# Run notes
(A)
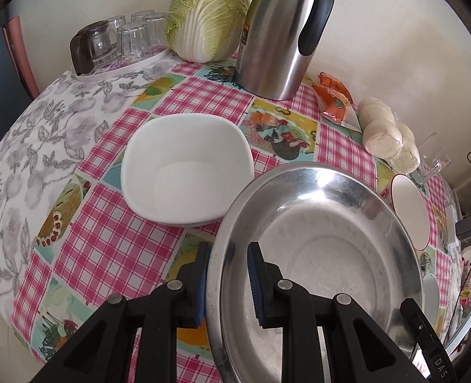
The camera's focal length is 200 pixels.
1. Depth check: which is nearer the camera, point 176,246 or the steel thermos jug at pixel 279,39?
Point 176,246
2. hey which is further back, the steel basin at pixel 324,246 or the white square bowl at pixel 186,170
The white square bowl
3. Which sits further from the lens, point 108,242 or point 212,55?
Point 212,55
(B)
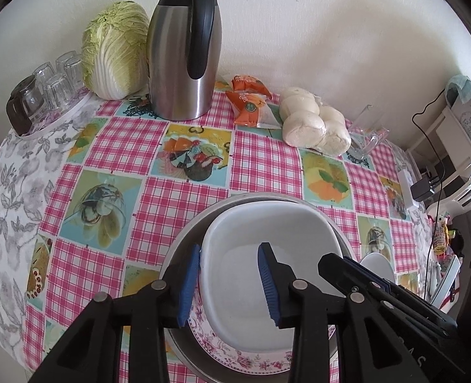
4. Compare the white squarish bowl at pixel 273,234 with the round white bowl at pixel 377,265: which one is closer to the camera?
The white squarish bowl
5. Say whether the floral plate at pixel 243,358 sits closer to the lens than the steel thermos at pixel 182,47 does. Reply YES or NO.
YES
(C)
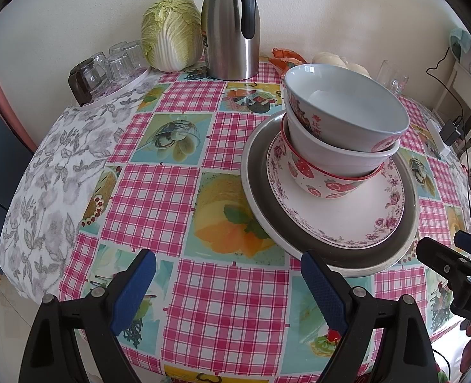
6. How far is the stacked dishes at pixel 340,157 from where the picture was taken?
Around 12.8 cm
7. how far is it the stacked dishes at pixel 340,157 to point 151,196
Around 22.7 cm
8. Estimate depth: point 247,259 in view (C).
Around 20.8 cm
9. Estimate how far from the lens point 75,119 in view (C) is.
Around 36.0 cm
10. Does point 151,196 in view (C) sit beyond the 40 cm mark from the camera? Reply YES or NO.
NO
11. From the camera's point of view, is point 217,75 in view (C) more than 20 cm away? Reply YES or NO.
YES
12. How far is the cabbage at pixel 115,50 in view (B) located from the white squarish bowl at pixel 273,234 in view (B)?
Around 36.0 cm
